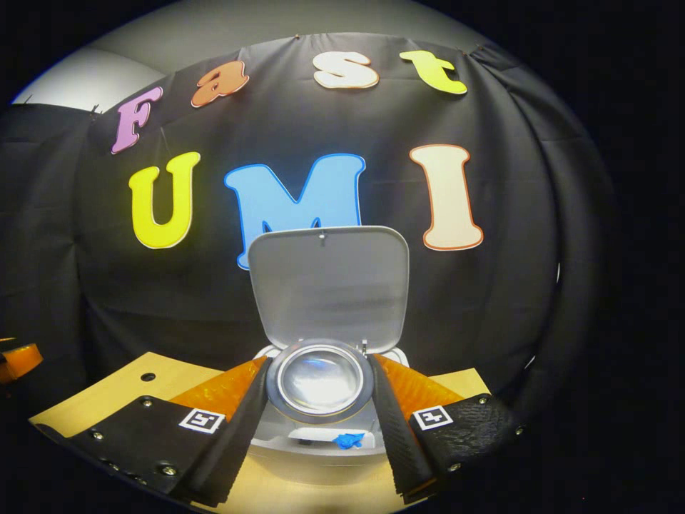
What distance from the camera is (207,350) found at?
1.779ft

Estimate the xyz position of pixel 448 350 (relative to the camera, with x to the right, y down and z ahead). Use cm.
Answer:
(30.4, 28.9, 54.4)

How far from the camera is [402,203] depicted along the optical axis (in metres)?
0.496

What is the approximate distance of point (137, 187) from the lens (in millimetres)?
455

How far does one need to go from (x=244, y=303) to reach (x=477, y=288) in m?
0.602

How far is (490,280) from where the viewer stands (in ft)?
1.682

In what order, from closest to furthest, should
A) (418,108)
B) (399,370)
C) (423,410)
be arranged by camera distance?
(423,410), (399,370), (418,108)

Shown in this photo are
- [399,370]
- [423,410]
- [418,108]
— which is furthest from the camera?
[418,108]

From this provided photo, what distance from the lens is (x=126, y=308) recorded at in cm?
50.3

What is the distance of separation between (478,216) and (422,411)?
55.6cm

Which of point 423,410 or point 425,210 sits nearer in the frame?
point 423,410

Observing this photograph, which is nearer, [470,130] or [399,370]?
[399,370]

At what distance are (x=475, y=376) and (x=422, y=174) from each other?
0.649 m

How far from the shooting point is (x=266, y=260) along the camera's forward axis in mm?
255

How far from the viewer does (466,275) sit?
515 millimetres

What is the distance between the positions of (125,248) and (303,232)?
0.682 metres

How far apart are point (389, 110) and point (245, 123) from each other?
1.220 ft

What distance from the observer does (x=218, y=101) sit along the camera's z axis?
1.471ft

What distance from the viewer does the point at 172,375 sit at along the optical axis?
16.63 inches

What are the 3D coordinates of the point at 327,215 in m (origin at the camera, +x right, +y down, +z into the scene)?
(-0.033, -0.104, 0.503)

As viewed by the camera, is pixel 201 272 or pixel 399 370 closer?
pixel 399 370

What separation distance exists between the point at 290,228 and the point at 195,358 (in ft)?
1.820

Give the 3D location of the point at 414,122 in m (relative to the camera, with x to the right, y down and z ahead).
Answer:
(0.191, -0.383, 0.465)
